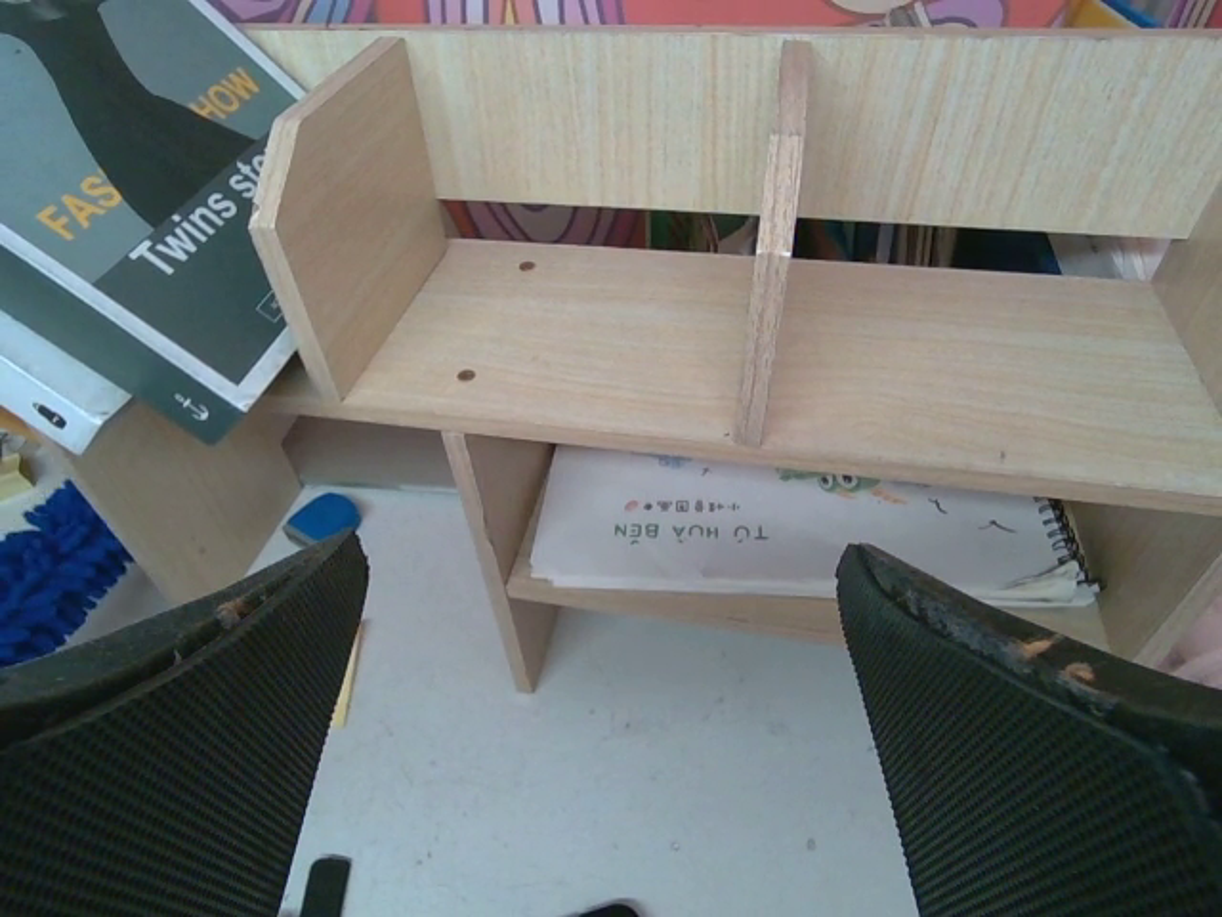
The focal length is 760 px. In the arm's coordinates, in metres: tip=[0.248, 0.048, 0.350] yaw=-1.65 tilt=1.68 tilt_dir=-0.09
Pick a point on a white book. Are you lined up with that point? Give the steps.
White book: at (48, 386)
Spot straight below the gripper: (623, 770)
Error right in the image ≈ -0.220 m
Error up in the image ≈ 0.134 m
Image right, in the arm's axes = (cos(yaw), sin(yaw)) = (cos(-1.65), sin(-1.65)) = (-0.079, -0.997)
Image up, in the arm's axes = (-sin(yaw), cos(yaw)) = (0.997, -0.079)
Move = error right × image right + error up × image up = -0.220 × (-0.079, -0.997) + 0.134 × (0.997, -0.079) = (0.151, 0.209) m
New position = tip + move = (0.248, 0.048) + (0.151, 0.209) = (0.399, 0.257) m
Length of the move = √(0.151² + 0.209²) = 0.258 m
Lined up (within 0.02 m)? 0.258 ≥ 0.02, so no
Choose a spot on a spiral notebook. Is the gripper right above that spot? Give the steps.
Spiral notebook: at (663, 524)
Spot straight below the gripper: (623, 770)
Error right in the image ≈ 0.019 m
Error up in the image ≈ 0.186 m
Image right, in the arm's axes = (cos(yaw), sin(yaw)) = (cos(-1.65), sin(-1.65)) = (-0.079, -0.997)
Image up, in the arm's axes = (-sin(yaw), cos(yaw)) = (0.997, -0.079)
Move = error right × image right + error up × image up = 0.019 × (-0.079, -0.997) + 0.186 × (0.997, -0.079) = (0.184, -0.034) m
New position = tip + move = (0.248, 0.048) + (0.184, -0.034) = (0.432, 0.014) m
Length of the move = √(0.184² + (-0.034)²) = 0.187 m
Lined up (within 0.02 m)? 0.187 ≥ 0.02, so no
